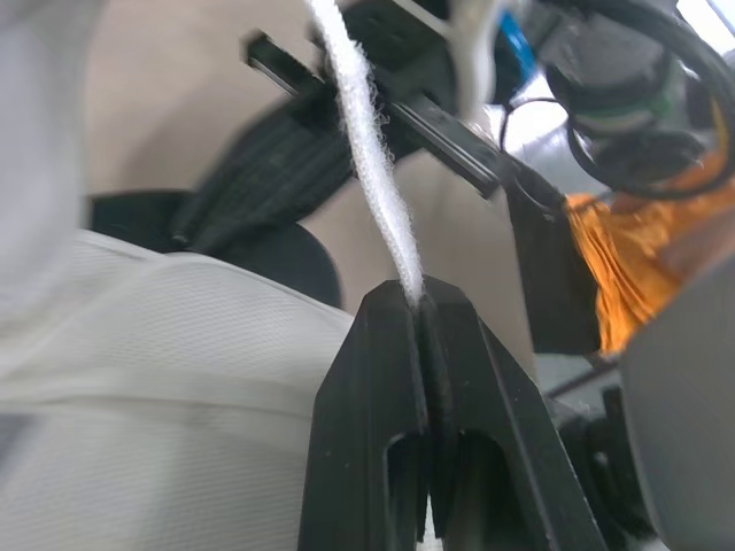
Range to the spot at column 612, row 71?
20.4 cm

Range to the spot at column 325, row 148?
14.1 cm

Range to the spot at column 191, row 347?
10.8 cm

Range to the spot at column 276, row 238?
14.9 cm

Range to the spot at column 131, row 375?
10.2 cm

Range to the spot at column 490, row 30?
13.9 cm

